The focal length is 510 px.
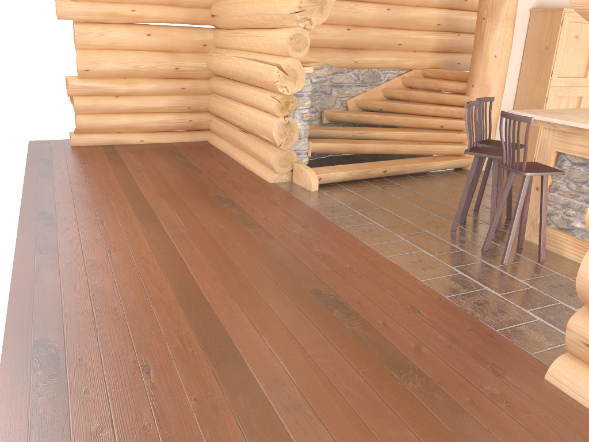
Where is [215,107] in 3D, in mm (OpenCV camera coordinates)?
(-1376, -1967, 8876)

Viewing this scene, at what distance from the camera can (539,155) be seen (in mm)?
4979

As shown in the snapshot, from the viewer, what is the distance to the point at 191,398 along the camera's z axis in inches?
108

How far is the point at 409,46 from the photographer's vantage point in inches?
332

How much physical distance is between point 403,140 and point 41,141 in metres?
6.17

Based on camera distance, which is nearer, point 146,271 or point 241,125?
point 146,271

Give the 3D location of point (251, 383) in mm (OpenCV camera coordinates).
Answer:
(-246, 919, 2895)

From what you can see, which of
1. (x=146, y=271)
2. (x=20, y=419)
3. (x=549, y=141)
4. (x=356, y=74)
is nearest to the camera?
(x=20, y=419)

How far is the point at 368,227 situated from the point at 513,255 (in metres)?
1.43

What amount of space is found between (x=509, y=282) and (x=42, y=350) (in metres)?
3.54

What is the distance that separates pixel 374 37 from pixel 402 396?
6.60 metres

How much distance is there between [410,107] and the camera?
8.18 meters

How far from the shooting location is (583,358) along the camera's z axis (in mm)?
2925

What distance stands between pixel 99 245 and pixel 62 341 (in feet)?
5.20

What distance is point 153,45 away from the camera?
8582 millimetres

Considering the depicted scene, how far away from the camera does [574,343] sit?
293 centimetres

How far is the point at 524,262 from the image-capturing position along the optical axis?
467 cm

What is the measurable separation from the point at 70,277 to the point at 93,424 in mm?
1785

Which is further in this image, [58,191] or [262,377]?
[58,191]

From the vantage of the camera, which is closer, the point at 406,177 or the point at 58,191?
the point at 58,191

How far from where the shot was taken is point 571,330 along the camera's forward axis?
2941 millimetres

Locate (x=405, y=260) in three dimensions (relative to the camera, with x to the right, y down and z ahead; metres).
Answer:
(1.00, 0.36, 4.61)

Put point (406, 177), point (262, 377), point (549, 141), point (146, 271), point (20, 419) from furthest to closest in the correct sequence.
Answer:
point (406, 177) → point (549, 141) → point (146, 271) → point (262, 377) → point (20, 419)
